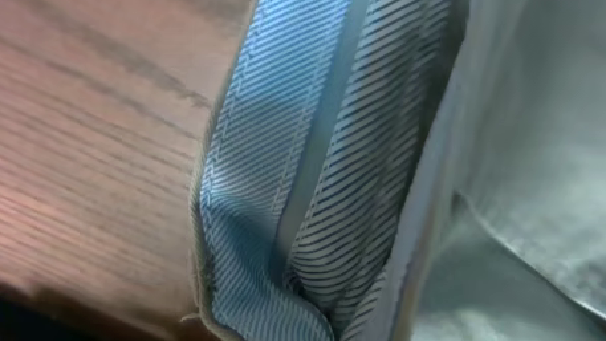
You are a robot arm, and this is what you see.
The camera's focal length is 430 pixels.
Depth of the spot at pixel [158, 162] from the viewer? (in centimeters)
17.4

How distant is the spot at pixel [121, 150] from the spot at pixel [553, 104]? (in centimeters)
15.6

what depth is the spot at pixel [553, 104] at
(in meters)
0.125

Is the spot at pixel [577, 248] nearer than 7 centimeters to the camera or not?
No.

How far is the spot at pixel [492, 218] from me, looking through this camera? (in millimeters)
138

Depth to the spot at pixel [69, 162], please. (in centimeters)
18.1

